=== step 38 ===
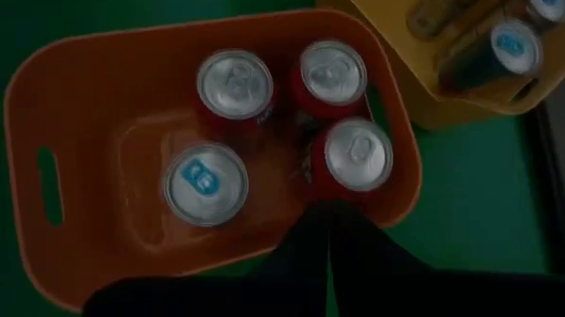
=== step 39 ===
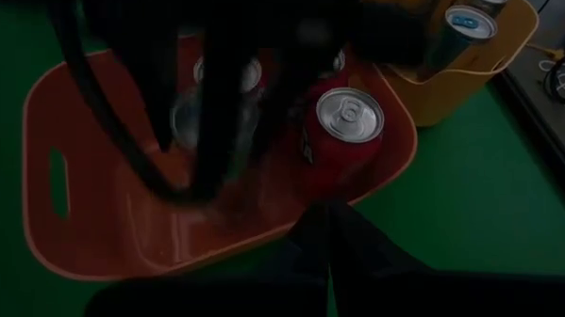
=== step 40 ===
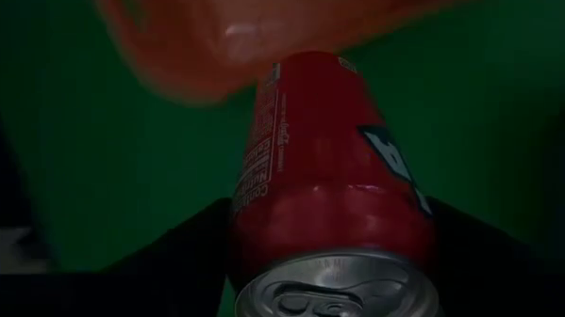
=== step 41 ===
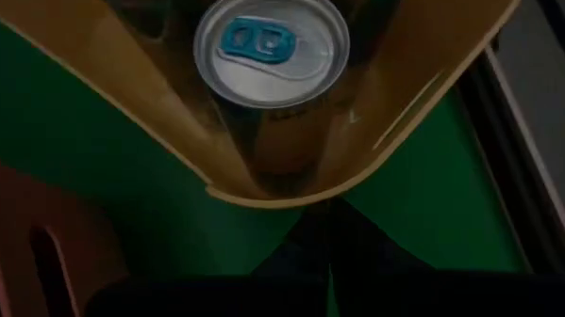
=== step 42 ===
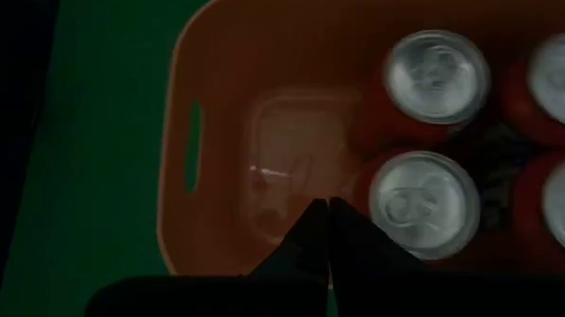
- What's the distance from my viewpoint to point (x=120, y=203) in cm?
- 29.1 centimeters
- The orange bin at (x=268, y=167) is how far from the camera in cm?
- 27.2 centimeters
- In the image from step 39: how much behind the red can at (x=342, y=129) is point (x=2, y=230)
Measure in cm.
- 5.8 centimeters
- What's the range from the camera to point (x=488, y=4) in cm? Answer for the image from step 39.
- 32.4 centimeters
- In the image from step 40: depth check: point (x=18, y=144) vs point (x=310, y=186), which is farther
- point (x=18, y=144)
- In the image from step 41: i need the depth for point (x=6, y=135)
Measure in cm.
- 25.9 centimeters
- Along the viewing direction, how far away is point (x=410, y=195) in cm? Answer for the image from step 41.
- 23.1 centimeters
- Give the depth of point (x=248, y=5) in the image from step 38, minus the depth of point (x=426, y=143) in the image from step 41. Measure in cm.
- 14.1 centimeters
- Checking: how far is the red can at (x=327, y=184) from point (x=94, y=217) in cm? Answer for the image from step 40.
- 34.9 centimeters
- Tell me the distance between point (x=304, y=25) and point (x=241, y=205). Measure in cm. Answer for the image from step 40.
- 24.4 centimeters
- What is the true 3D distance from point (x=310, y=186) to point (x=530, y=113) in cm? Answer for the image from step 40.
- 33.8 centimeters
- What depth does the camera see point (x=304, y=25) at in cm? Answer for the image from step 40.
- 28.5 centimeters
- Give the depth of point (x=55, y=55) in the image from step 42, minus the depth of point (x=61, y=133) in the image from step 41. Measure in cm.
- 6.1 centimeters
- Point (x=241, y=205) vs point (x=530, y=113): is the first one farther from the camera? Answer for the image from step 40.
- no
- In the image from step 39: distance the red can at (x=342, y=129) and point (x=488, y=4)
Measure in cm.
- 24.6 centimeters
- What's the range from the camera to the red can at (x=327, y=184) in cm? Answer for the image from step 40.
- 7.7 centimeters
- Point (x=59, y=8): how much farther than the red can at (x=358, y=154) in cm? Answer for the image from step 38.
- 10.9 centimeters
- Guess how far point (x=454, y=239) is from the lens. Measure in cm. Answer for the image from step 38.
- 36.4 centimeters
